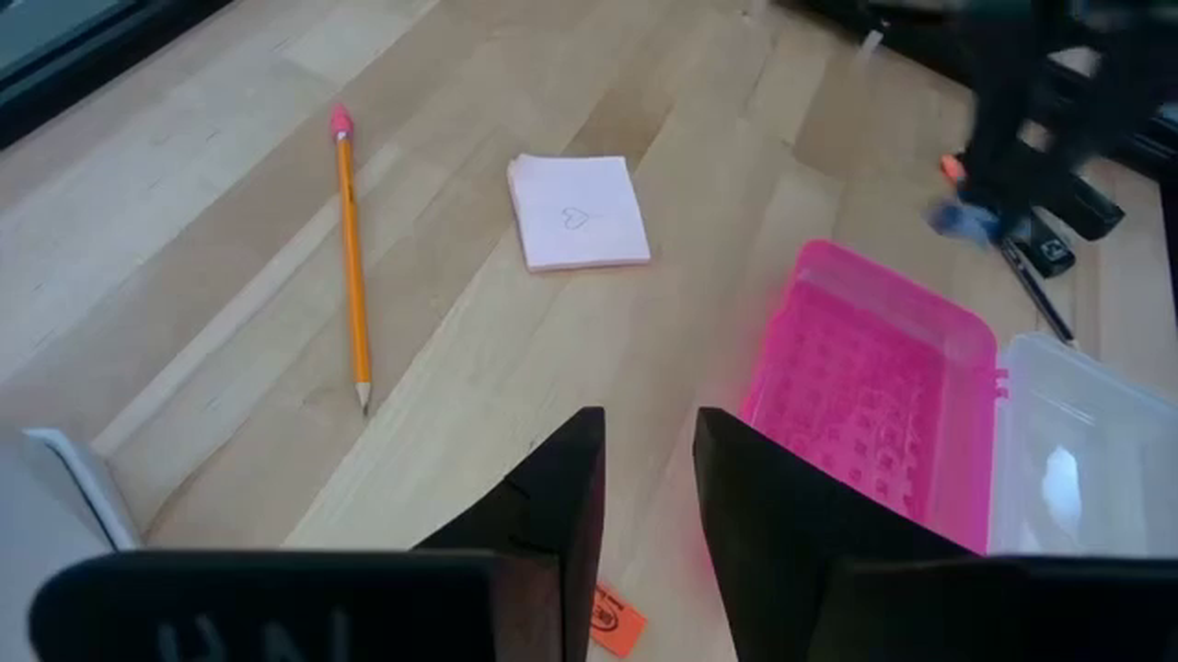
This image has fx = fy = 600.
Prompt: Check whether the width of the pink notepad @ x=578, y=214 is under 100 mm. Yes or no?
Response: Yes.

